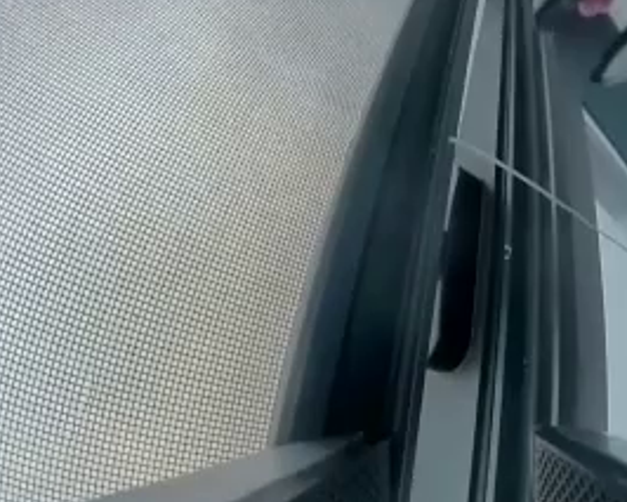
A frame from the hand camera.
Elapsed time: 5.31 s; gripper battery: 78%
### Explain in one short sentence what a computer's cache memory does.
It stores frequently used data so the processor can reach it quickly.

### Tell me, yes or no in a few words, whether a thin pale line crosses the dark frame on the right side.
Yes, one does.

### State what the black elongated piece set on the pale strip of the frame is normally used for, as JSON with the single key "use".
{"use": "gripping to open or close the panel"}

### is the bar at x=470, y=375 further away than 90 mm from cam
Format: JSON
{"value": true}

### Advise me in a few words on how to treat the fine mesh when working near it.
Avoid poking or pressing it.

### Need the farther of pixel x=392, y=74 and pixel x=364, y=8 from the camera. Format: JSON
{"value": "pixel x=364, y=8"}

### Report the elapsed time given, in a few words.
5.31 s

